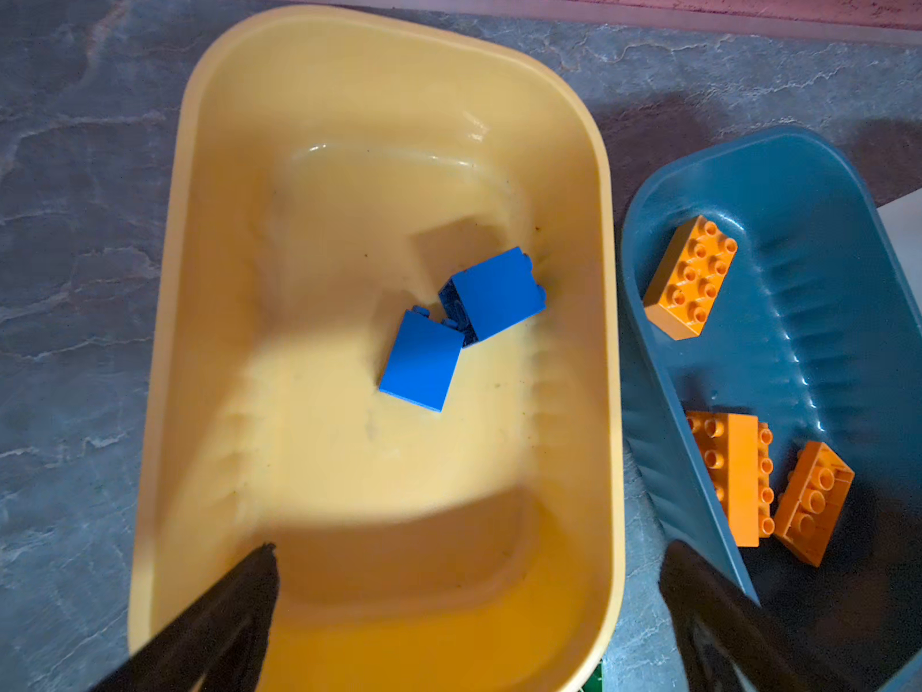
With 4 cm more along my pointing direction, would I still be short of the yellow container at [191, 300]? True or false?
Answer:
true
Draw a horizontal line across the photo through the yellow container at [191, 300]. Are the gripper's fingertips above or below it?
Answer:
In the photo, the gripper's fingertips are below the yellow container at [191, 300].
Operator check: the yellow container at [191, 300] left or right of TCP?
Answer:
Left, no doubt.
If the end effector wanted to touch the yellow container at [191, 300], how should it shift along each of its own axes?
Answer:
It's 9.3 cm left, 4.1 cm up and 6.4 cm forward.
